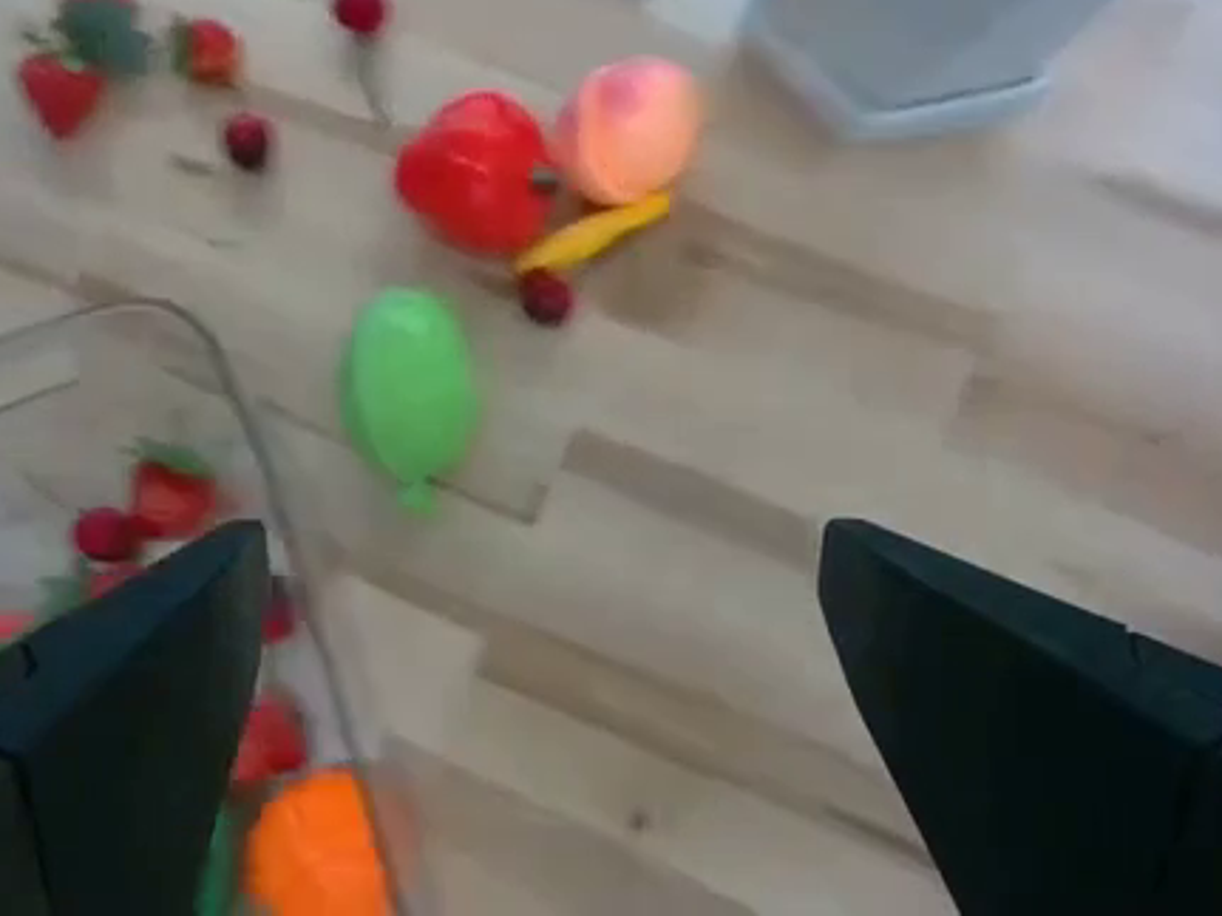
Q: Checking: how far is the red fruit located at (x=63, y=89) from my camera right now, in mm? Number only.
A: 393
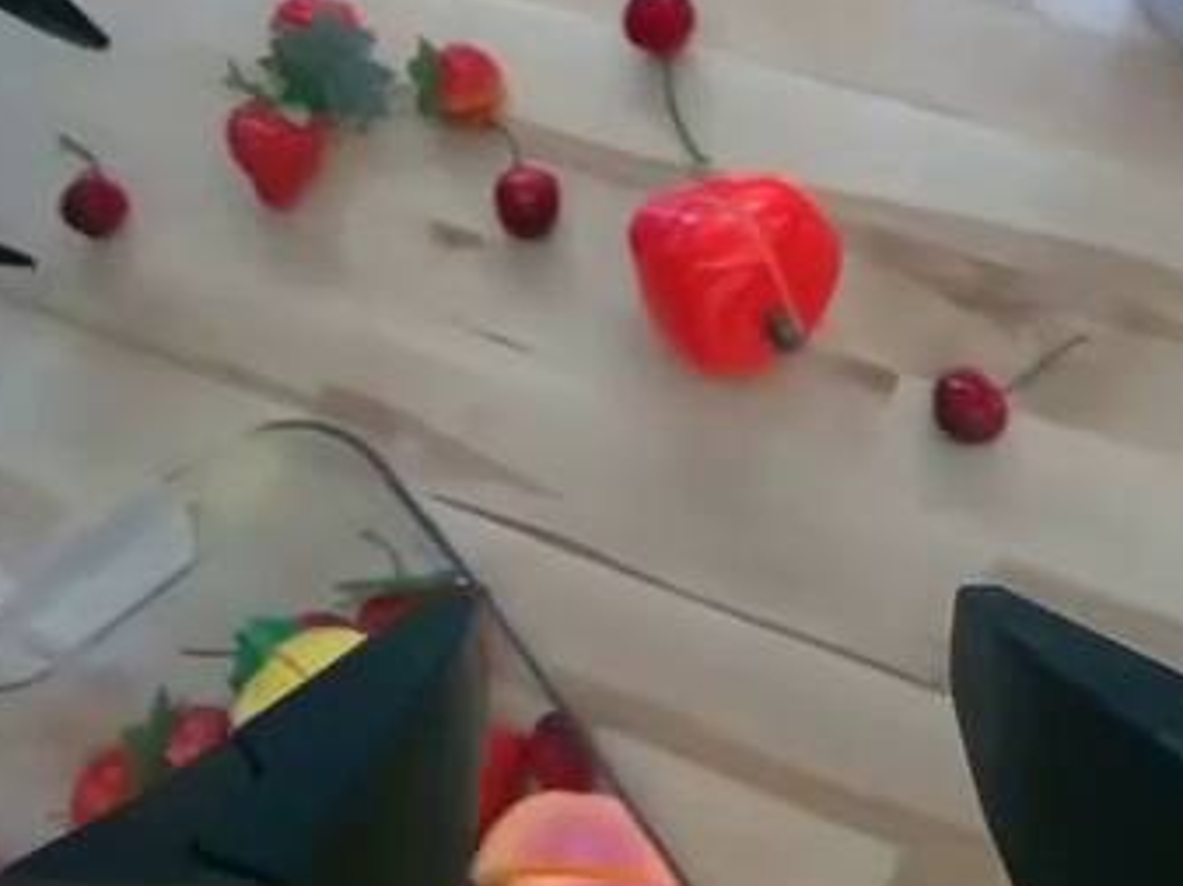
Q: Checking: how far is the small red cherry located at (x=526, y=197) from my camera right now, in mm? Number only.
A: 365
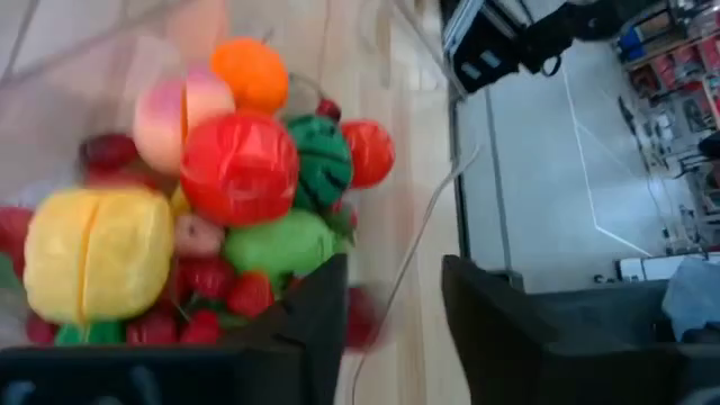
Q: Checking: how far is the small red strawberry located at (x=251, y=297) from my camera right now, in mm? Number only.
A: 178
